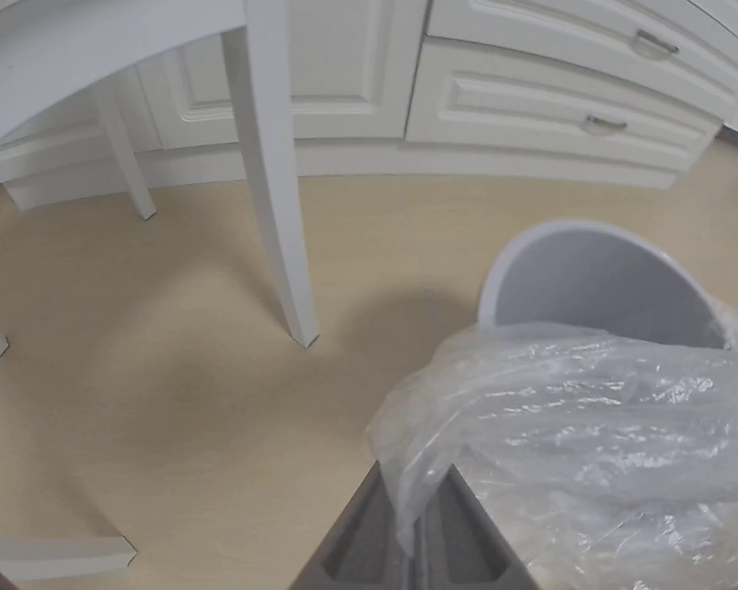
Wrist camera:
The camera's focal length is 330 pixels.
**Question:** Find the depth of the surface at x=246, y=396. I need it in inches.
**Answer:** Roughly 14.8 in from the viewpoint.

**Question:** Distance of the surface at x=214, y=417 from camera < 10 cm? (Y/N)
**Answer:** N.

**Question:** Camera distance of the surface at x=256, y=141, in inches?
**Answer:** Roughly 7.0 in.

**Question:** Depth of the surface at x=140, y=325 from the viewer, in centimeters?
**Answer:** Close to 41.2 cm.

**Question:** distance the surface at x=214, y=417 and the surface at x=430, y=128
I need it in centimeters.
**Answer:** It's about 52.8 cm.

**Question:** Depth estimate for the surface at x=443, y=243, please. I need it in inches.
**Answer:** Looks like 20.5 in.

